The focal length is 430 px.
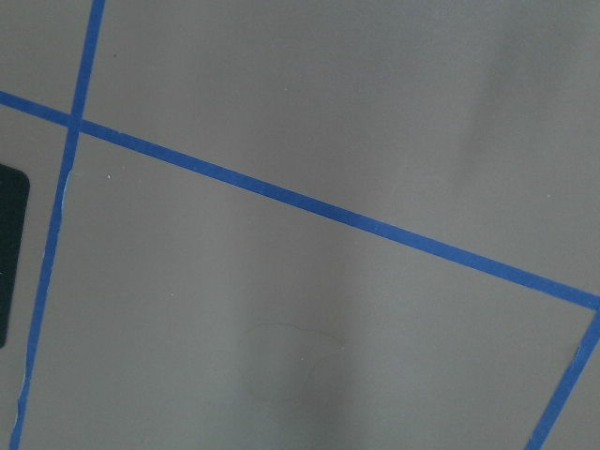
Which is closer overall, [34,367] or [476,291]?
[476,291]

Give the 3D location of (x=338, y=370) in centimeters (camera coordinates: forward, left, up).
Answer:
(33.0, -3.0, -11.2)

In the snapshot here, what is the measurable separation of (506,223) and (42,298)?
369 mm

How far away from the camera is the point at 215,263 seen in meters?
0.331

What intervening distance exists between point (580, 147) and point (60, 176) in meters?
0.372

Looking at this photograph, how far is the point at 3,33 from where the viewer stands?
326 mm

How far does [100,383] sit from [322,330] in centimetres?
20.2

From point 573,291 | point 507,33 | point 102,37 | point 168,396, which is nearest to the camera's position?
point 507,33

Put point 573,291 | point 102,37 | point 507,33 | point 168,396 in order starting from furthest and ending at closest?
point 168,396 > point 102,37 > point 573,291 > point 507,33

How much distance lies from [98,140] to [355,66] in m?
0.199

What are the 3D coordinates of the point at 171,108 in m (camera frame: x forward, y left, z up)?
(0.314, 0.094, 0.084)

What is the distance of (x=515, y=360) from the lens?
11.96 inches

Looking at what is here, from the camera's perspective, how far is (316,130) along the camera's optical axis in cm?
29.8

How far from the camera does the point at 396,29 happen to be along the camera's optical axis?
27.7cm

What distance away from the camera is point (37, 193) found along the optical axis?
34.7 cm

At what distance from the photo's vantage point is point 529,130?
10.80 inches

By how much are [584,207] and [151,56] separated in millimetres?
311

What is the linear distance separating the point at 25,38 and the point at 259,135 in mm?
194

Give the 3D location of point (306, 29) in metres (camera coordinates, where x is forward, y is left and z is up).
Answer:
(0.287, -0.004, 0.129)

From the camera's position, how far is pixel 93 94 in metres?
0.322

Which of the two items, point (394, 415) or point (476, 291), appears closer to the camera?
point (476, 291)

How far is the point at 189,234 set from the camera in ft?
1.083
